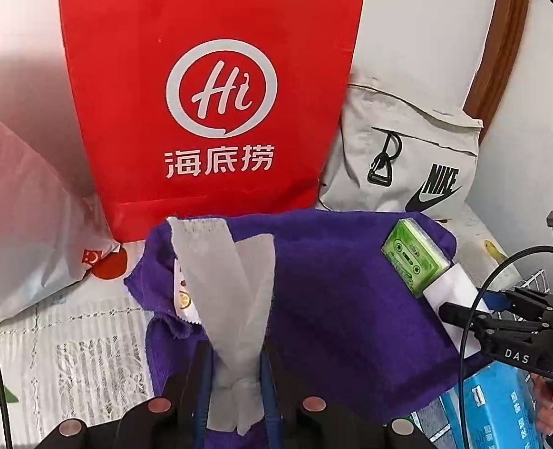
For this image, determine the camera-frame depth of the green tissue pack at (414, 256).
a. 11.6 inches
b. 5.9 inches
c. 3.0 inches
a. 11.6 inches
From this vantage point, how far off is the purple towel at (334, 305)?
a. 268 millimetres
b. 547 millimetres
a. 268 millimetres
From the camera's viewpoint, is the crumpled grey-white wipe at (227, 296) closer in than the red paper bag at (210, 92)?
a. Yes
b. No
a. Yes
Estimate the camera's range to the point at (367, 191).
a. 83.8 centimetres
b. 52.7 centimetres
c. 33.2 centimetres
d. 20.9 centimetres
c. 33.2 centimetres
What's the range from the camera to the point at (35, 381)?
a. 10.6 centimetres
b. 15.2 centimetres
b. 15.2 centimetres
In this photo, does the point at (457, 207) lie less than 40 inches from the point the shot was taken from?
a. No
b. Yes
b. Yes
